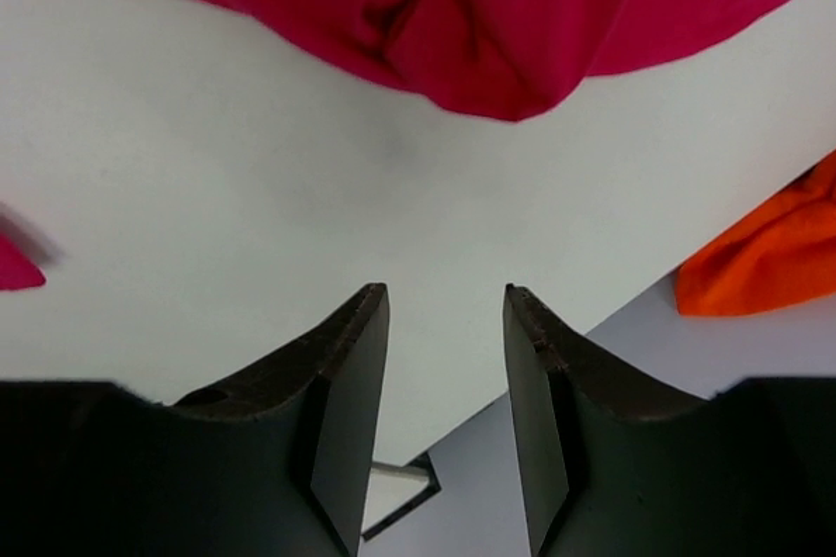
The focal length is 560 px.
Say how far the tool tip is from the fabric near x=822, y=239. Round it. Tell me briefly.
roughly 34 centimetres
